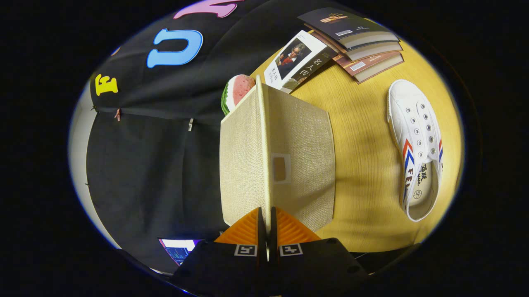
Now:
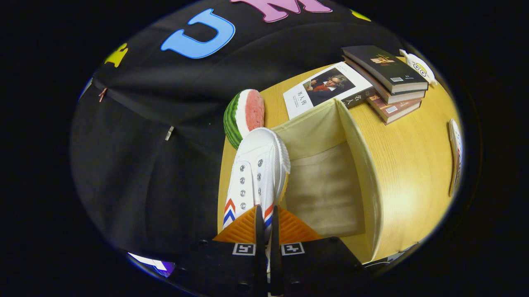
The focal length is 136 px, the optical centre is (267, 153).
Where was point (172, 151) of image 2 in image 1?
[197, 138]
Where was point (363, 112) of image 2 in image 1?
[334, 74]
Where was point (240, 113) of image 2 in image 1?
[229, 99]
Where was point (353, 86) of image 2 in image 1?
[309, 51]
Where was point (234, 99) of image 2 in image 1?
[225, 88]
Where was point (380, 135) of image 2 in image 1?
[351, 97]
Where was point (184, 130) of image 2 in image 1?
[203, 119]
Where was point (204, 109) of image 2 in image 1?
[213, 98]
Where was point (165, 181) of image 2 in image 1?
[196, 165]
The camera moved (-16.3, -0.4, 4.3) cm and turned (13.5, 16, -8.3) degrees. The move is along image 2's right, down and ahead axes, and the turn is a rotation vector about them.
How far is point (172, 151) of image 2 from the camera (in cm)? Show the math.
Same point in image 1: (197, 138)
Lens distortion: too large to triangulate
Depth by eye ≈ 79.5 cm
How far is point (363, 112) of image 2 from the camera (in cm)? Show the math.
Same point in image 1: (334, 74)
Lens distortion: too large to triangulate
Depth by eye ≈ 29.8 cm
